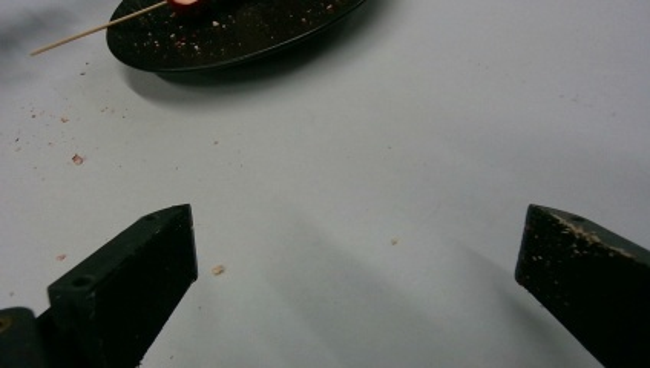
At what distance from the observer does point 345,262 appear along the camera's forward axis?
0.401 ft

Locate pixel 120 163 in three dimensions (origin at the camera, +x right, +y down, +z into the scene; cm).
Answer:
(-11.1, -1.1, 18.1)

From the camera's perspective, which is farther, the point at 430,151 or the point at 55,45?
the point at 55,45

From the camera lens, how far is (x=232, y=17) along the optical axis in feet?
0.77

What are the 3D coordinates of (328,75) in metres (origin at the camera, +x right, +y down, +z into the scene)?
(0.003, -0.061, 0.189)

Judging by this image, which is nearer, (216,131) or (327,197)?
(327,197)

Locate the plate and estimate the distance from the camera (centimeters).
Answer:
[246, 29], 21.7 centimeters

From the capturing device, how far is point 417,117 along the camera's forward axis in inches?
6.17

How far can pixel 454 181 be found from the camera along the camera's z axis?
13.3cm

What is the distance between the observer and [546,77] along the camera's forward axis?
15.5cm

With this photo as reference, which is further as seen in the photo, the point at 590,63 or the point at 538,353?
the point at 590,63

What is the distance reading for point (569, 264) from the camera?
6.9 cm

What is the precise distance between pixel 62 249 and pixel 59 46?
0.755ft

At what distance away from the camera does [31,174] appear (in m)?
0.19

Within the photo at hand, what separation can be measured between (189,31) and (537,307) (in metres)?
0.25

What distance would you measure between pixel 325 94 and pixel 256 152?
0.05 meters

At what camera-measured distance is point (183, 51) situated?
0.21 m

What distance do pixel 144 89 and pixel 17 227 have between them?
10.6cm
